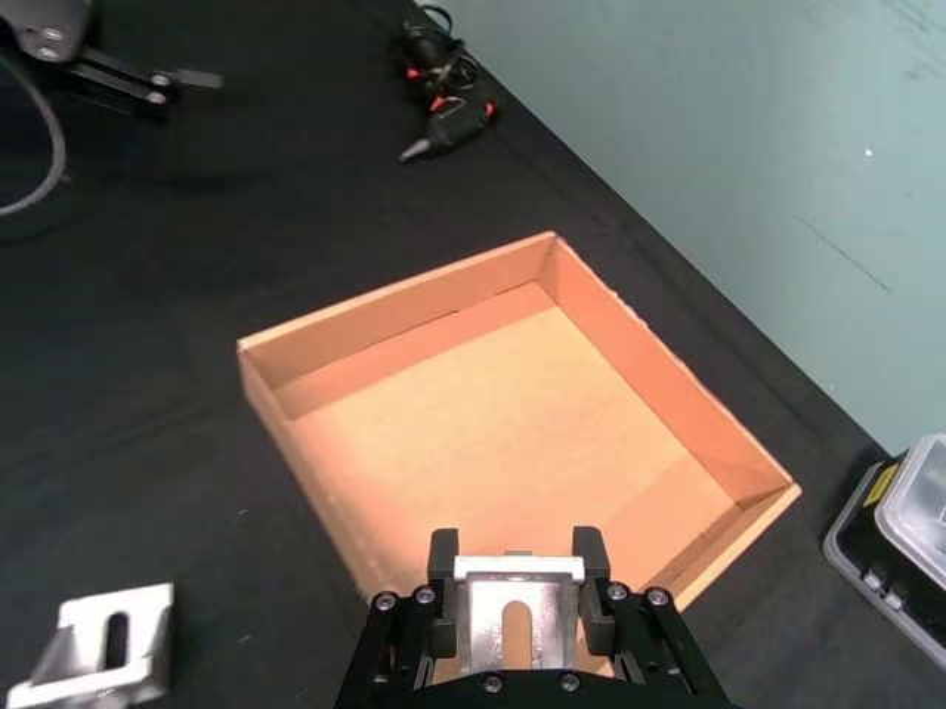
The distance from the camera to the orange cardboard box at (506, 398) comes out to 326 millimeters.
